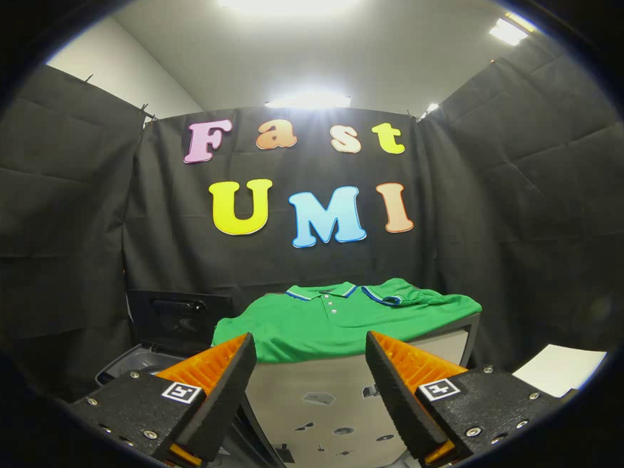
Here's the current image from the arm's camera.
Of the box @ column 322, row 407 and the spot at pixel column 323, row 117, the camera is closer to the box @ column 322, row 407.
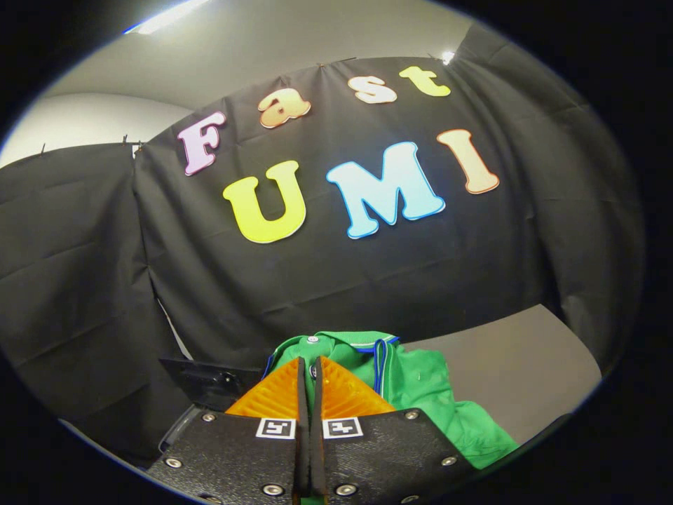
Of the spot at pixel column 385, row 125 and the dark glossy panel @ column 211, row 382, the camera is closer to the dark glossy panel @ column 211, row 382.
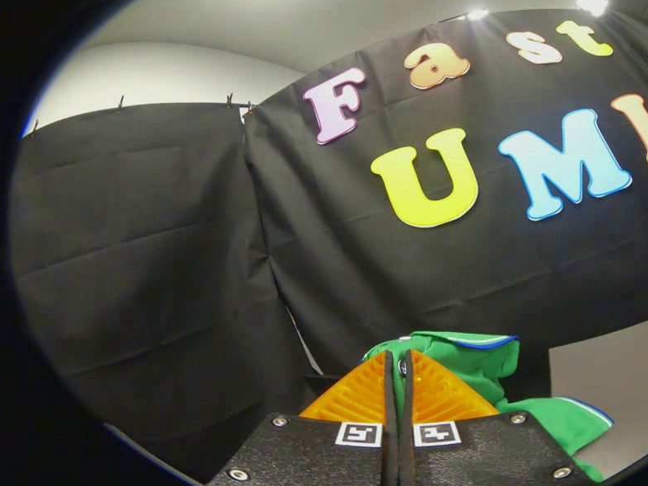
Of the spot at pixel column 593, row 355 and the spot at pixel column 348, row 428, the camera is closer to the spot at pixel column 348, row 428.
